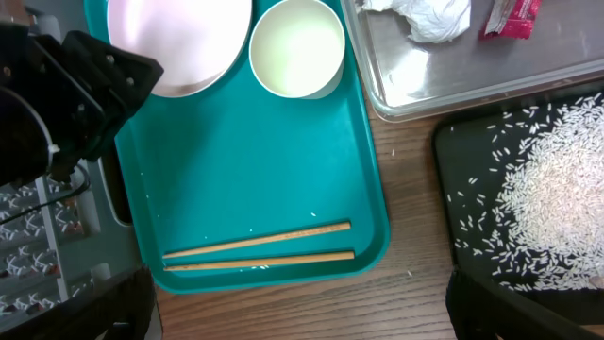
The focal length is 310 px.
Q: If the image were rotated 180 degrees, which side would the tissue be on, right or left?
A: Left
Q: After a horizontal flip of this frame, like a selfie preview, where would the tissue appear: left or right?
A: Left
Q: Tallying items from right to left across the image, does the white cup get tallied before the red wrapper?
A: No
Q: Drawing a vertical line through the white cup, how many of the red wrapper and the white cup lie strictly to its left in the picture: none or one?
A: None
